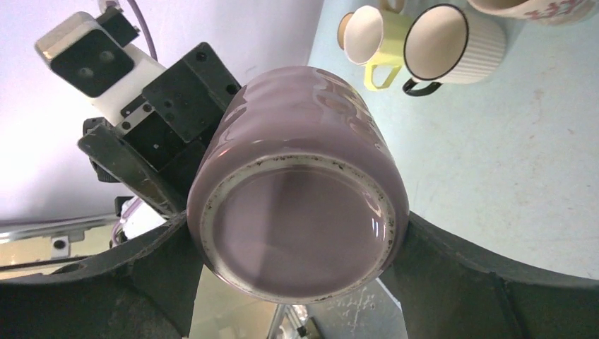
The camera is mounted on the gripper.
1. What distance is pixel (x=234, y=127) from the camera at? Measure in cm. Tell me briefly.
Roughly 11.1 cm.
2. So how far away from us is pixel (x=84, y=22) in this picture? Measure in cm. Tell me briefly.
Estimated at 19.2 cm.
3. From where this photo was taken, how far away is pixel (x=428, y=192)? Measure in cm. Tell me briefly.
Its depth is about 50.6 cm.
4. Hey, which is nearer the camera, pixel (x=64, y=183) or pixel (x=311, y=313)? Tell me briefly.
Should be pixel (x=64, y=183).
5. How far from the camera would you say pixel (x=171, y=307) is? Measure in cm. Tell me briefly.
The depth is 9.7 cm.
